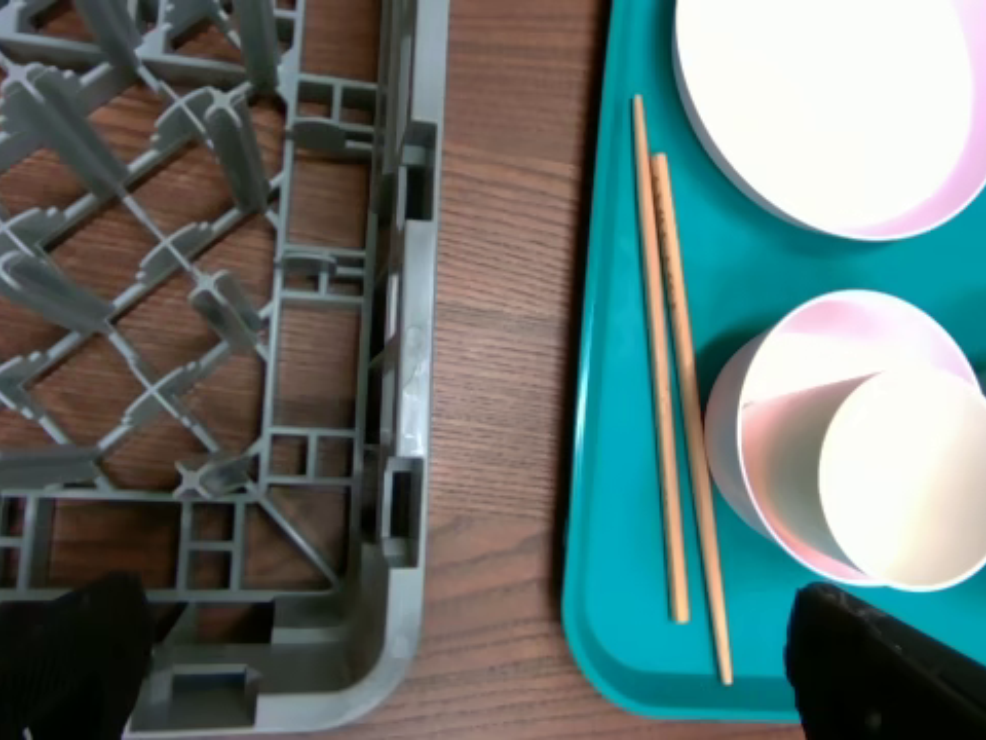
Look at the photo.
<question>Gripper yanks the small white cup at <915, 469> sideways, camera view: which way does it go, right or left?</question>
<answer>left</answer>
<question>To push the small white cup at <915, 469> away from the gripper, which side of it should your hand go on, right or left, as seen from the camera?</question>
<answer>left</answer>
